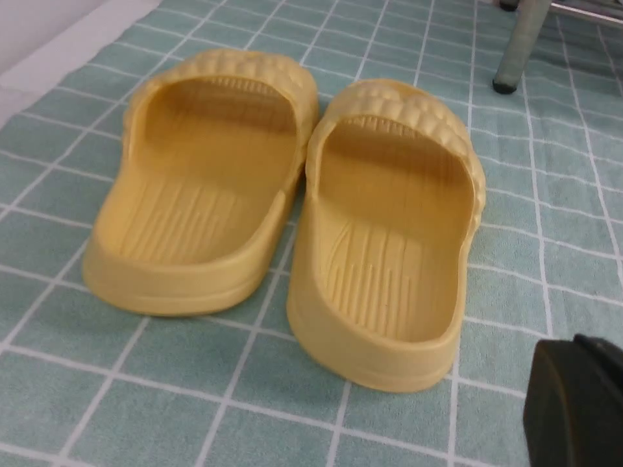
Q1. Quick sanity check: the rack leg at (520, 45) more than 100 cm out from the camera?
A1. nope

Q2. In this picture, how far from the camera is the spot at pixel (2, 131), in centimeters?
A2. approximately 36.6 cm

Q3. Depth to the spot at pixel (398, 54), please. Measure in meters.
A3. approximately 0.529 m

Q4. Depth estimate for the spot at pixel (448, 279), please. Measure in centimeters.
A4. approximately 28.8 cm

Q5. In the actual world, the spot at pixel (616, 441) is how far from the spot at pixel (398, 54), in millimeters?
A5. approximately 488 mm

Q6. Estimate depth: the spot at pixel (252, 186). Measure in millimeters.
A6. approximately 331 mm

